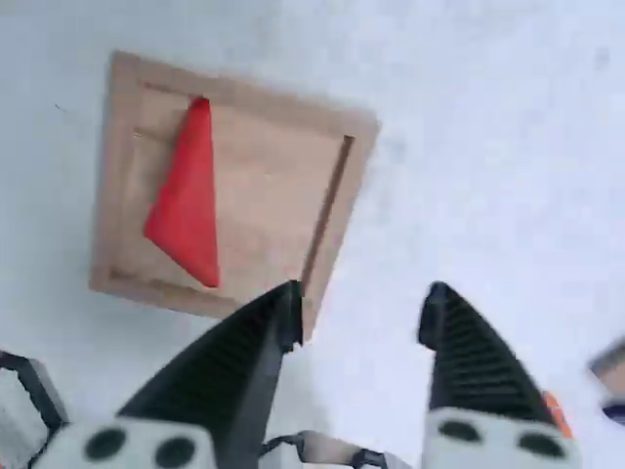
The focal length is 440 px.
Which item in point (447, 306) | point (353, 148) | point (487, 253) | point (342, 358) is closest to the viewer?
point (447, 306)

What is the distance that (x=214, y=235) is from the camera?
215mm

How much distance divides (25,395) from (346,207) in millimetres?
212

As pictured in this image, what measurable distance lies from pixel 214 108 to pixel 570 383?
240 mm

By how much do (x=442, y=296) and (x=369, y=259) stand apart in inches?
4.18

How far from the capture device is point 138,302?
0.236 meters

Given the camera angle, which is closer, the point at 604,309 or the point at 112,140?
the point at 112,140

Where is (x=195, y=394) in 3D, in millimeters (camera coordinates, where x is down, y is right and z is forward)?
(32, -25, 88)

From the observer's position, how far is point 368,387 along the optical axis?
0.837ft

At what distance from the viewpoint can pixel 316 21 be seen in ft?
0.596

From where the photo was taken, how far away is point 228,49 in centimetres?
18.5

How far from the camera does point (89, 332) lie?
0.802 ft

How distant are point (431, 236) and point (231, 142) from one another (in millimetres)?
106

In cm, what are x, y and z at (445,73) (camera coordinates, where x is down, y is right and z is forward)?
(-6.9, 5.2, 18.9)

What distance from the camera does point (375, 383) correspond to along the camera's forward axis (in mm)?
254

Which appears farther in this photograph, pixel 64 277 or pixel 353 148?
pixel 64 277

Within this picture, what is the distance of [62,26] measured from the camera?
0.183 meters

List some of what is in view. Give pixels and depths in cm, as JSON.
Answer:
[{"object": "red triangle", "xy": [186, 199], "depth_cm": 19.2}, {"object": "tray", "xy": [326, 210], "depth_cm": 20.9}]
